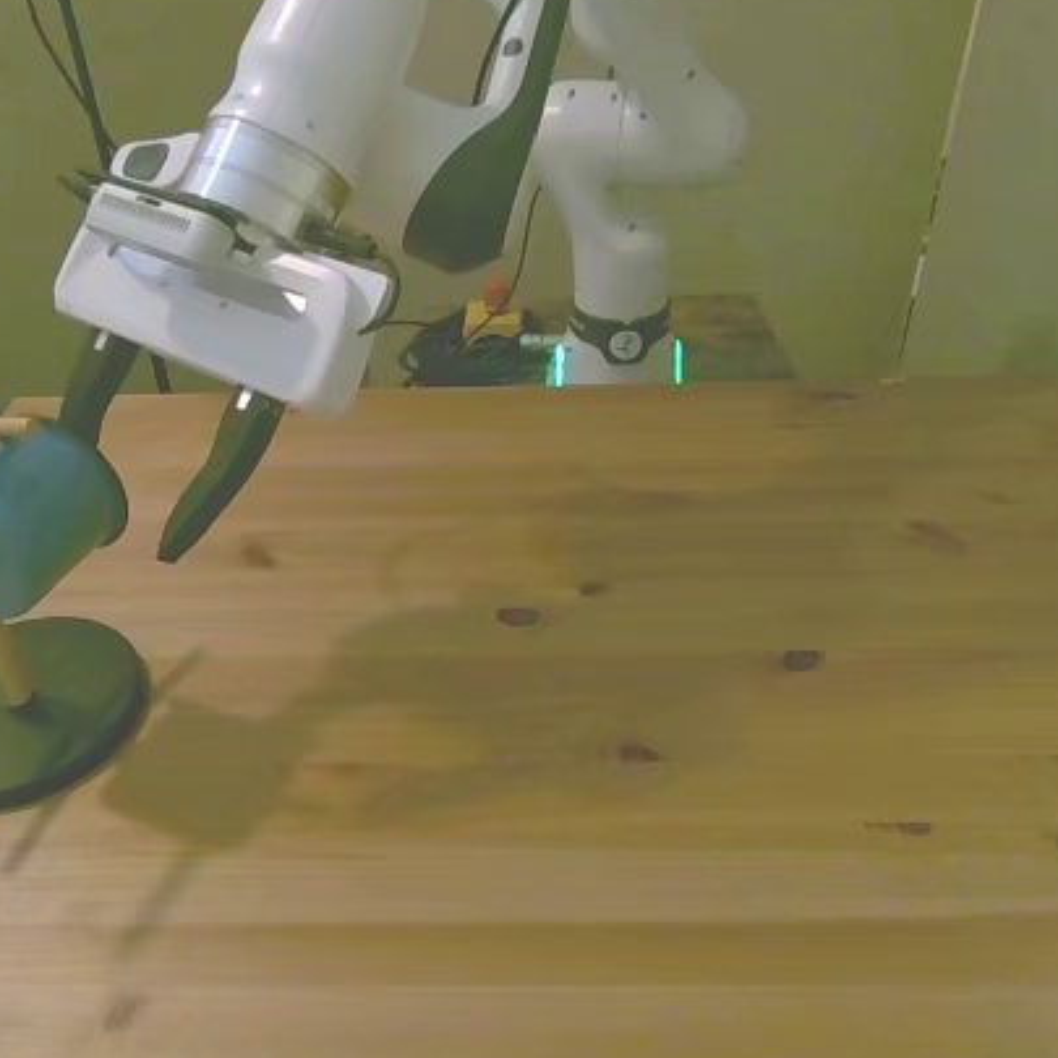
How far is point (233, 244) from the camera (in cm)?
53.6
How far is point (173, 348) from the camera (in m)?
0.544
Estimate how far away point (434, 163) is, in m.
0.609
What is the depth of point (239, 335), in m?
0.529
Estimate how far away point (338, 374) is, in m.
0.514
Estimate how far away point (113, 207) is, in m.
0.575
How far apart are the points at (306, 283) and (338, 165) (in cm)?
7.4
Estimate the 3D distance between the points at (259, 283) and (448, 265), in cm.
14.2
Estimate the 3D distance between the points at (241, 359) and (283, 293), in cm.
4.0
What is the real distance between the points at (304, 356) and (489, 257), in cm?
17.6
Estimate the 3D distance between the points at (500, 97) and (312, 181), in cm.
16.2
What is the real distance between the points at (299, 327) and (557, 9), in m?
0.297
